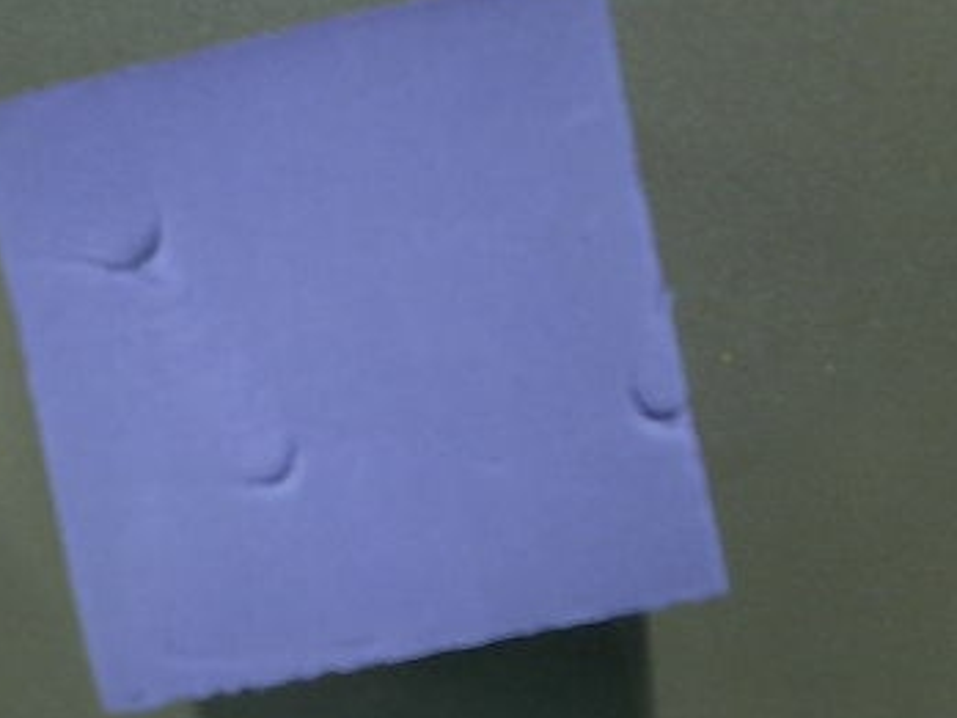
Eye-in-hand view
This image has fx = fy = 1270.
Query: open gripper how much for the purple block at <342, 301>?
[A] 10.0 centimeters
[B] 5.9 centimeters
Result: B
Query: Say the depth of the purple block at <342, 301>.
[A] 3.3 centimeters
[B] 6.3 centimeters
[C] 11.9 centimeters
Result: C
